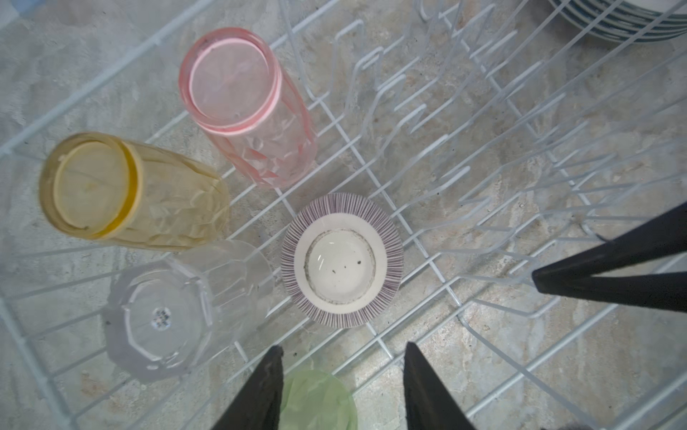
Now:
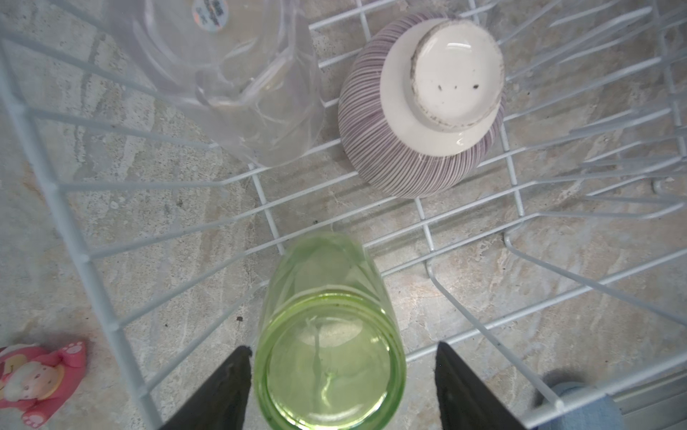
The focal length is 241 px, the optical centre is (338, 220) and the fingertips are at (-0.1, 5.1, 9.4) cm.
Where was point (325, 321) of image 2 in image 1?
out of view
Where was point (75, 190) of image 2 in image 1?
[116, 389]
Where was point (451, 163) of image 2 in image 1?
[365, 310]
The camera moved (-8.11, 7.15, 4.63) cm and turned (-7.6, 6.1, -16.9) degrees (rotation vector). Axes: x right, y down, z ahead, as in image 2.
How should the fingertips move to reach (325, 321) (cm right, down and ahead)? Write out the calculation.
In image 1: out of view, so can't triangulate
Depth by eye ~ 9.7 cm
Right of the camera ~ -0.5 cm
Down from the camera ~ 3.8 cm
From the fingertips = (right, down, depth) - fingertips = (-0.5, 3.8, 9.7) - (-0.1, 5.1, 9.4) = (-0.4, -1.3, 0.3) cm
Would closing now pinch that exact spot? maybe
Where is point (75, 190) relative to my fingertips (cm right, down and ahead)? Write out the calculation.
In image 1: (116, 389)
Lens distortion: small, but non-square pixels can throw off triangulation
Depth by eye ~ 18.5 cm
Right of the camera = (x - centre x) * depth / focal length = (75 - 338) * 18.5 / 241 = -20.2 cm
Down from the camera = (y - centre y) * depth / focal length = (190 - 220) * 18.5 / 241 = -2.3 cm
From the fingertips = (right, down, depth) - fingertips = (-20.2, -2.3, 18.5) - (-0.1, 5.1, 9.4) = (-20.1, -7.4, 9.1) cm
Would closing now pinch that exact spot? no
